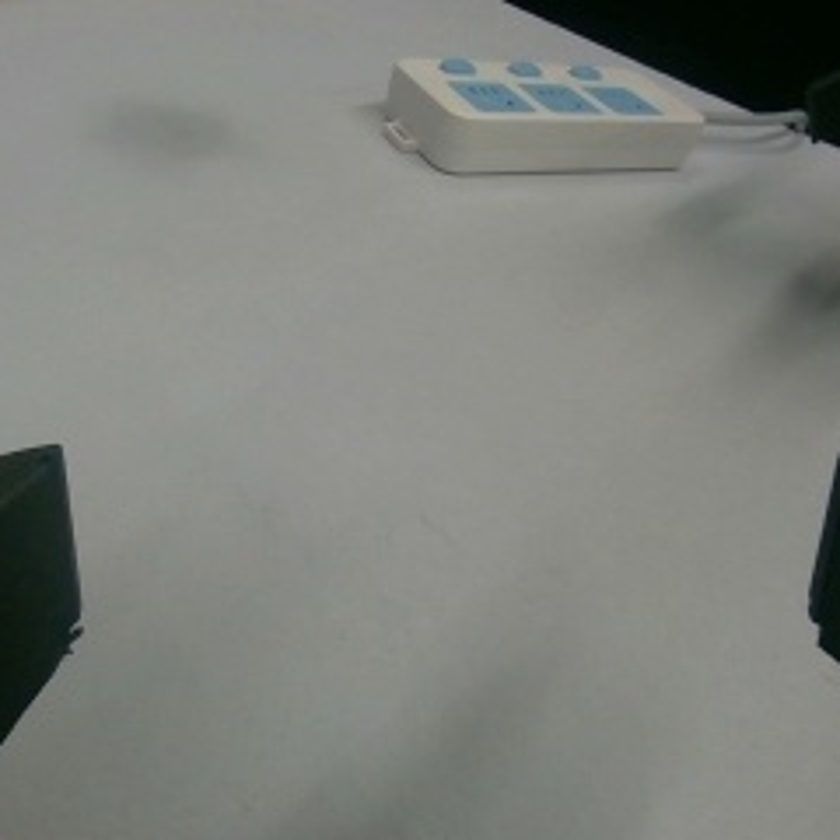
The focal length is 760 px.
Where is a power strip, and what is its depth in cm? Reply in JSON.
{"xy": [491, 113], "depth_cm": 34.4}
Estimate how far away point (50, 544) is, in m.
0.083
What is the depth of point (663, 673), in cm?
18.5
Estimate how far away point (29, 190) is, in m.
0.275
